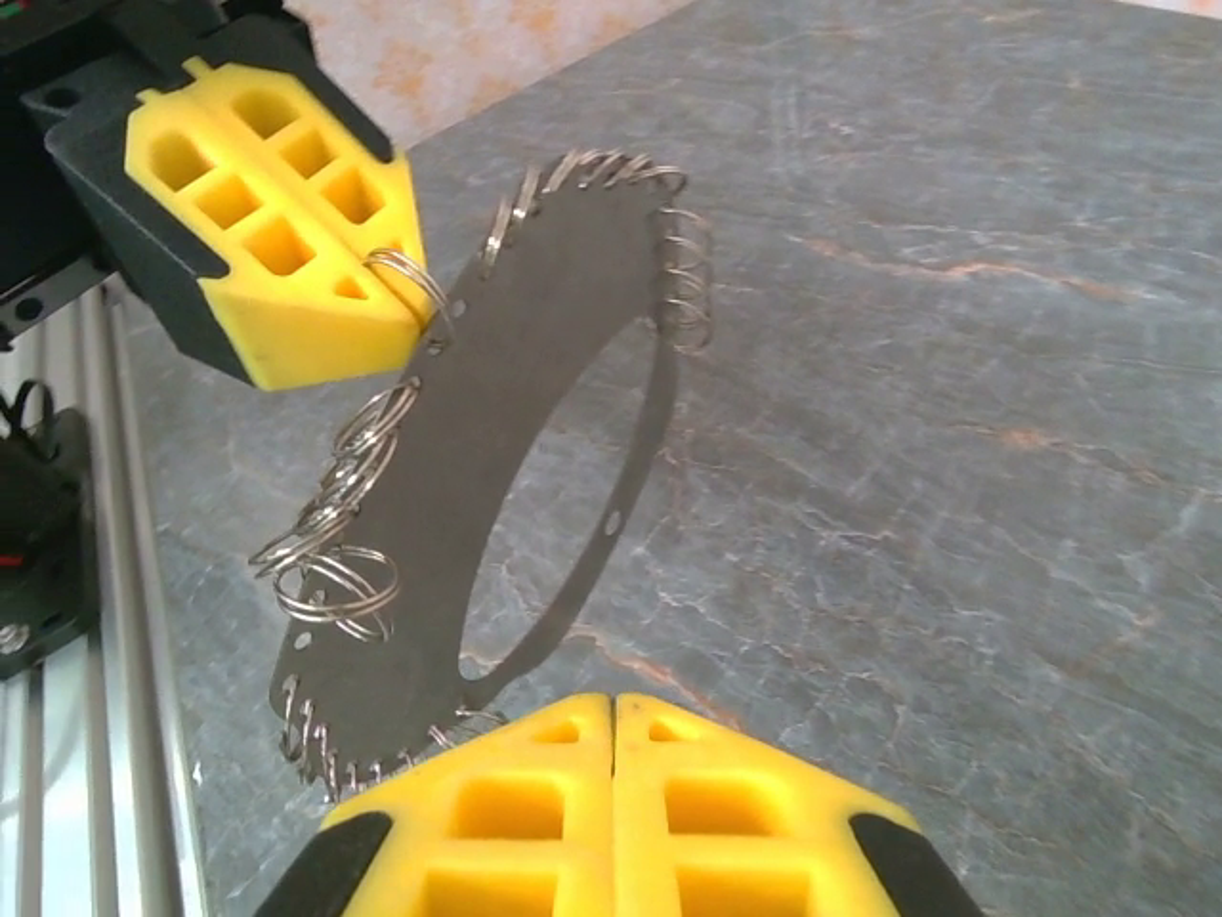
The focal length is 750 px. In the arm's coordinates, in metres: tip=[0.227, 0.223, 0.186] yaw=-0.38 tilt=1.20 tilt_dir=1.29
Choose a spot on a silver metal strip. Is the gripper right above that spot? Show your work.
Silver metal strip: at (100, 839)
Going straight down, the gripper lands: below the picture
Offset right in the picture ≈ -0.258 m
Offset up in the picture ≈ 0.048 m
Picture right, in the arm's axes = (cos(yaw), sin(yaw)) = (cos(-0.38), sin(-0.38)) = (0.929, -0.371)
Picture up, in the arm's axes = (-sin(yaw), cos(yaw)) = (0.371, 0.929)
Move = offset right × picture right + offset up × picture up = -0.258 × (0.929, -0.371) + 0.048 × (0.371, 0.929) = (-0.222, 0.140) m
Goal = tip + move = (0.227, 0.223) + (-0.222, 0.140) = (0.005, 0.363) m
Length of the move = √((-0.222)² + 0.140²) = 0.262 m
Lined up (within 0.02 m)? 0.262 ≥ 0.02, so no
